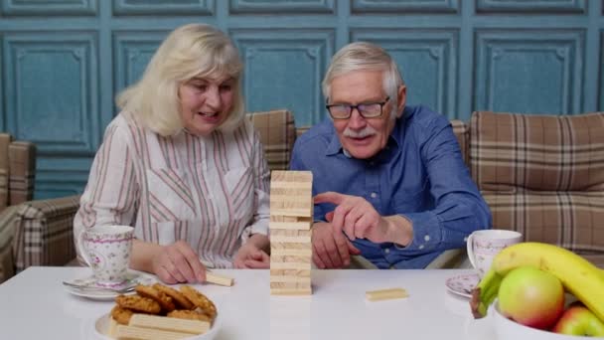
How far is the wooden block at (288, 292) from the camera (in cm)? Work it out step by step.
Edge pixels: (270, 292), (312, 292)
True span: about 7.3 cm
Span in the image = 312 - 270 = 42 px
Focal length: about 680 px
Distance = focal length * true span / span in the image = 680 * 7.3 / 42 = 118.2 cm
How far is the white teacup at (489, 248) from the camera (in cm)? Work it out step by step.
Edge pixels: (475, 272), (519, 232)
True span: about 10.4 cm
Span in the image = sqrt((519 - 475)^2 + (272 - 232)^2) = 59 px
Distance = focal length * true span / span in the image = 680 * 10.4 / 59 = 119.9 cm
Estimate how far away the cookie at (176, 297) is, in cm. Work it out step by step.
Edge pixels: (156, 283), (192, 308)
True span: about 6.5 cm
Span in the image = sqrt((192 - 156)^2 + (308 - 283)^2) = 44 px
Distance = focal length * true span / span in the image = 680 * 6.5 / 44 = 100.5 cm
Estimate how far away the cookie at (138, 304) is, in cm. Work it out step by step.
Edge pixels: (116, 298), (161, 310)
True span: about 6.6 cm
Span in the image = sqrt((161 - 116)^2 + (310 - 298)^2) = 47 px
Distance = focal length * true span / span in the image = 680 * 6.6 / 47 = 95.5 cm
